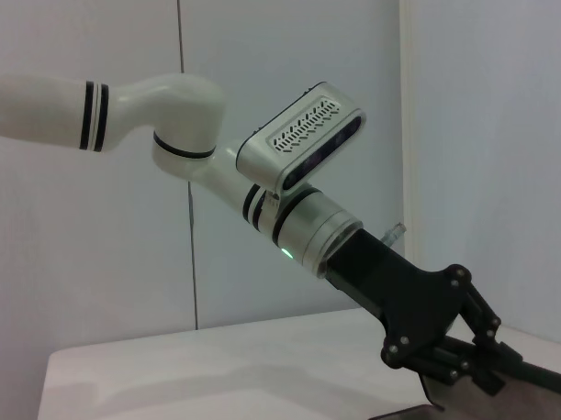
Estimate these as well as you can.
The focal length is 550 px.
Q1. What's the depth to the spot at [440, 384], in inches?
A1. About 15.7 in

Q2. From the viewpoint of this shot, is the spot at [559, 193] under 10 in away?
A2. No

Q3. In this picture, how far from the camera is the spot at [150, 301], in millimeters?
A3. About 807 mm

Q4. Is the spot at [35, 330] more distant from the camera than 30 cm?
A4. Yes

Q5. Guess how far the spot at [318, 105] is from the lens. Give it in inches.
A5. About 16.1 in

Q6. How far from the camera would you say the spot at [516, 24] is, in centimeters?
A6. About 70.1 cm

